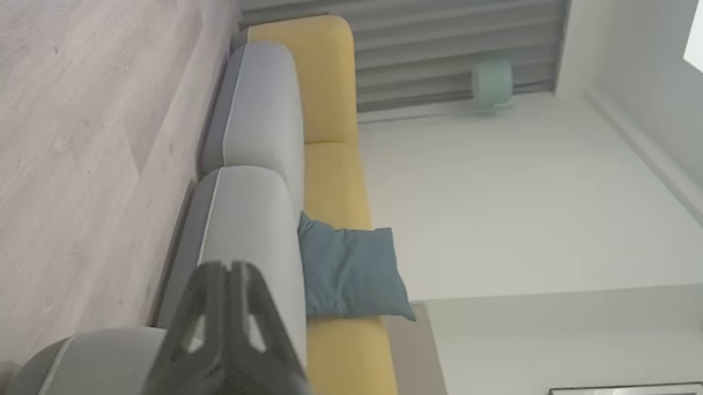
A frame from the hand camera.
From where the picture was taken, the surface at (220, 171) is about 188 cm away.
Seen from the camera, of the surface at (435, 16) and the surface at (269, 52) the further one is the surface at (435, 16).
From the camera, the surface at (380, 213) is more distant than the surface at (288, 135) by 98 cm.
In this image, the depth of the surface at (689, 311) is roughly 277 cm.
